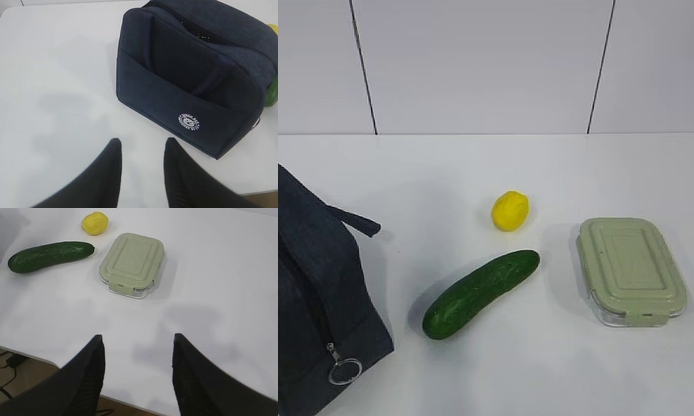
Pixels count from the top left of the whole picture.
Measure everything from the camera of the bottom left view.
How much does the cucumber at pixel x=50, y=255 measure along its longest side?
Options: 281 mm | 169 mm

169 mm

What's the minimum gripper opening that fits around the cucumber at pixel x=50, y=255?
Options: 25 mm | 70 mm | 117 mm | 41 mm

41 mm

What depth does the camera see the cucumber at pixel x=50, y=255 at?
Options: 218 mm | 429 mm

429 mm

